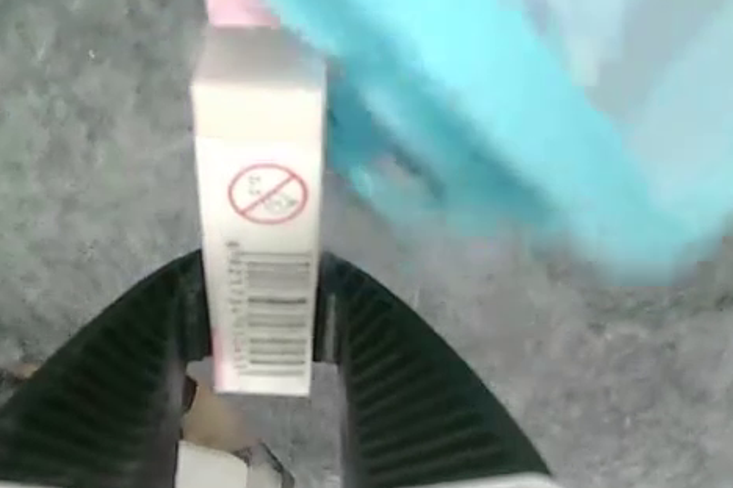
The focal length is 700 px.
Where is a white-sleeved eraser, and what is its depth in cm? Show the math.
Position in the image: (260, 240)
Edges: (198, 185), (321, 185)
Apparent span = 321 - 198 = 123 px
True span ~ 1.8 cm
Depth = focal length * true span / apparent span = 700 * 1.8 / 123 = 10.2 cm
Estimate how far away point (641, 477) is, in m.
0.27
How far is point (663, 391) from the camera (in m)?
0.24
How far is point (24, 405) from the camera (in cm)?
8.9
